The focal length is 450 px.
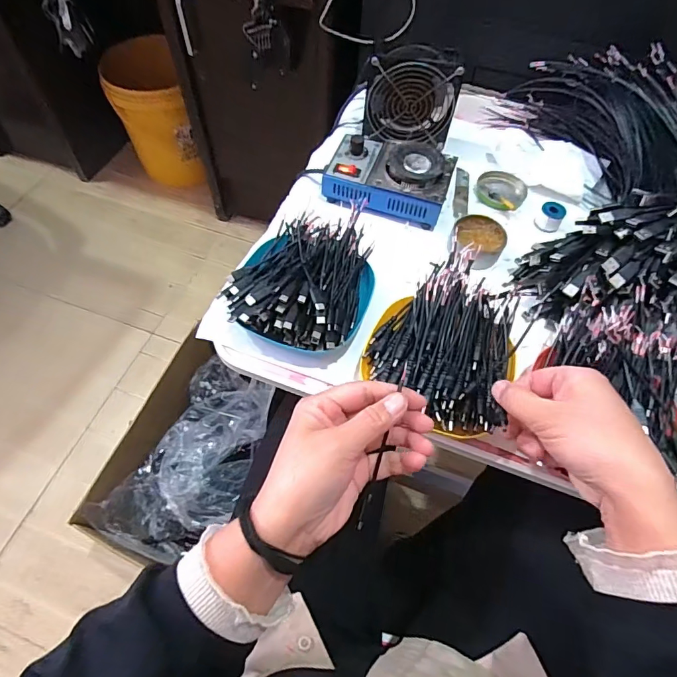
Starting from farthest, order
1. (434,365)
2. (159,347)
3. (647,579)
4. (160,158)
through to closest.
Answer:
(160,158), (159,347), (434,365), (647,579)

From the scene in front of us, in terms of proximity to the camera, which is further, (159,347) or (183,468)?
(159,347)

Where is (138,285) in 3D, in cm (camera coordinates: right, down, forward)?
(-50.7, -13.5, 113.5)

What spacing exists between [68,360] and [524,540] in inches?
41.19

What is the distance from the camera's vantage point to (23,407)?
1.04 m

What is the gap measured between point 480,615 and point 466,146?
0.59 meters

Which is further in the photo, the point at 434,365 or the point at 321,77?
the point at 321,77

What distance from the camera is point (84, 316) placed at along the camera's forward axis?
1.10 m

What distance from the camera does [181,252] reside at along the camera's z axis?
3.884ft

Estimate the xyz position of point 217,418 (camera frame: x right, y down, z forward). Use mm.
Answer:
(-178, 117, 656)

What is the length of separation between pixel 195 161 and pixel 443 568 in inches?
46.42

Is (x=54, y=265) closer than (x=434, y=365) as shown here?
No

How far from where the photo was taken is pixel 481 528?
0.52 metres

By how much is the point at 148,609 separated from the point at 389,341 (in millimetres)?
276

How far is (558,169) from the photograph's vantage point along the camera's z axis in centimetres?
59.9

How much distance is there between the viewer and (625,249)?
44.9cm

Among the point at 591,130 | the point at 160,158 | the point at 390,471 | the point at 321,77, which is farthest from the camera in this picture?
the point at 160,158

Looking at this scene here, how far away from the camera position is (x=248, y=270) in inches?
18.13

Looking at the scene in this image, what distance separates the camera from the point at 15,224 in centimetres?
123.2

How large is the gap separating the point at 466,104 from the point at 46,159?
1.30 m

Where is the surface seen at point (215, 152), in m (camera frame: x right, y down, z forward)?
(-0.297, -0.449, 1.080)

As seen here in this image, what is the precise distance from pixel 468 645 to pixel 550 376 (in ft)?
0.88

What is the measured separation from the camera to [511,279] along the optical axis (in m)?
0.51
